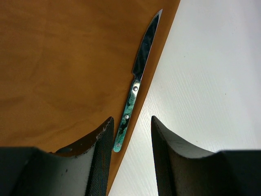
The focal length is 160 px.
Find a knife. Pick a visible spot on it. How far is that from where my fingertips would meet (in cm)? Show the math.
Where the fingertips would meet: pixel (131, 118), depth: about 14.9 cm
Knife: pixel (136, 77), depth: about 25.0 cm
Ahead = object depth - fingertip depth = 25.0 - 14.9 = 10.1 cm
Right of the fingertips: about 0.8 cm
Down from the fingertips: about -5.1 cm
Straight-line distance = sqrt(ahead^2 + right^2 + down^2) = sqrt(10.1^2 + 0.8^2 + (-5.1)^2) = 11.3 cm
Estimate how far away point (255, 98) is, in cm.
32.1
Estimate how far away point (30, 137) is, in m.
0.222
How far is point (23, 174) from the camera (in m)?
0.031
